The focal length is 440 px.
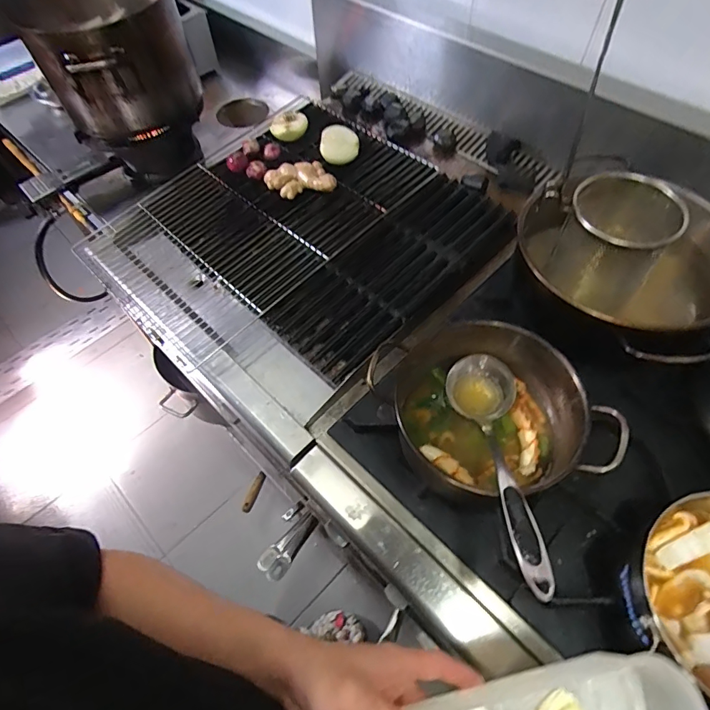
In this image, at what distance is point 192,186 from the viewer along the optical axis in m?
0.881

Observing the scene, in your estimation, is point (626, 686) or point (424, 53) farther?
point (424, 53)

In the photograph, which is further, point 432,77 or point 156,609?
point 432,77

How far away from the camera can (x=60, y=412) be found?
1.641 meters

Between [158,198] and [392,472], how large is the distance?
69.4 cm

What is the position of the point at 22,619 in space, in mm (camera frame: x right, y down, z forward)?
(-1127, 897, 1478)

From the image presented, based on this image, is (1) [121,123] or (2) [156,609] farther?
(1) [121,123]

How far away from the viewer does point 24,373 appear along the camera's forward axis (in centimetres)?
164.1

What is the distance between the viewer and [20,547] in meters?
1.516

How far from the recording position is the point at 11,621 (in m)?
1.462

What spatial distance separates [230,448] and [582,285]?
3.902ft

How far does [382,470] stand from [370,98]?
2.827 ft

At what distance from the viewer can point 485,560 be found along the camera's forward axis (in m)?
0.530

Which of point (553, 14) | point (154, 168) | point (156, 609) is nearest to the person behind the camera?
point (156, 609)

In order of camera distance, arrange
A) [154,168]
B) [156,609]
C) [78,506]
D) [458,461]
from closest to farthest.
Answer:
1. [156,609]
2. [458,461]
3. [154,168]
4. [78,506]

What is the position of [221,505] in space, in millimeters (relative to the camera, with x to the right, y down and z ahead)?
(-434, 487, 1413)

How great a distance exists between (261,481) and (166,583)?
0.978 meters

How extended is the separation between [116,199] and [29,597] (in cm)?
136.2

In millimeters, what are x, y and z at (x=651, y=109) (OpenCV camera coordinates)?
(482, -400, 709)

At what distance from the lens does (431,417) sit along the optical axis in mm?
589

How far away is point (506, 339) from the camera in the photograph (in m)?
0.555

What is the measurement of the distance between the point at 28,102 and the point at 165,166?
1.935 feet

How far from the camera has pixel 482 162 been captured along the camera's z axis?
0.909 m
